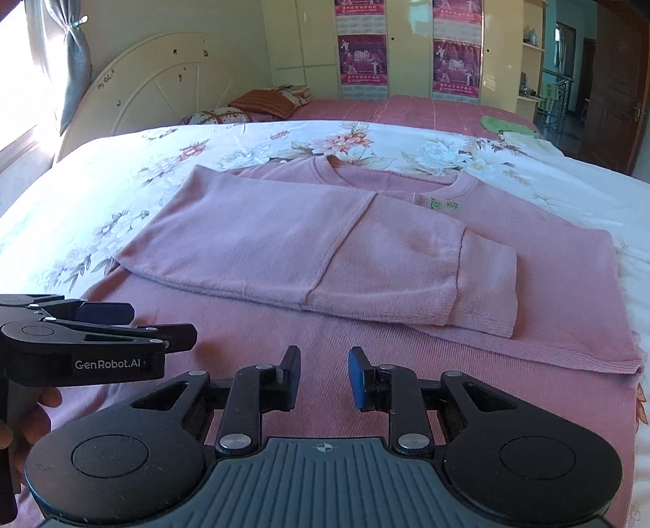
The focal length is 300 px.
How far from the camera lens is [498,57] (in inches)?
62.23

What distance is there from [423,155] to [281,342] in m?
0.333

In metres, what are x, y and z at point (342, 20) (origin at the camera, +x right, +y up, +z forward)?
(0.131, 2.021, 1.716)

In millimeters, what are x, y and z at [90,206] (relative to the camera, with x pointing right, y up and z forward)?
(-418, 132, 409)

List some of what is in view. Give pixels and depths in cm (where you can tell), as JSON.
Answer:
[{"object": "round collar", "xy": [390, 179], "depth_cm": 33.3}, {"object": "curtain", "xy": [75, 61]}]

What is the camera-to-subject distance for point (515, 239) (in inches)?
9.70

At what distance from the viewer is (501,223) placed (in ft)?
0.863

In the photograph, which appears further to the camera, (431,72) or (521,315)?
(431,72)

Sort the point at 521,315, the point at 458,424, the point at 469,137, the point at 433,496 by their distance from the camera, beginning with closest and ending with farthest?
the point at 433,496
the point at 458,424
the point at 521,315
the point at 469,137

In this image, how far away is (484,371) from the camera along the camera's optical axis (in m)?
0.167

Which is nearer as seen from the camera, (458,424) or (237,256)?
(458,424)

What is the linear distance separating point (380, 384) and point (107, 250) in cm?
37.0

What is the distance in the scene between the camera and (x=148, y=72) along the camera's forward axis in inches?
39.54

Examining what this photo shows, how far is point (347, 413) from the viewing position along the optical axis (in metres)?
0.160

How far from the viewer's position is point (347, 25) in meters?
1.740

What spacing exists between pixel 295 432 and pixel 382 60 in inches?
100.64

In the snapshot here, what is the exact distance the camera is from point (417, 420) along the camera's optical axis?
6.5 cm

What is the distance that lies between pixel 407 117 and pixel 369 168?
1.162 meters
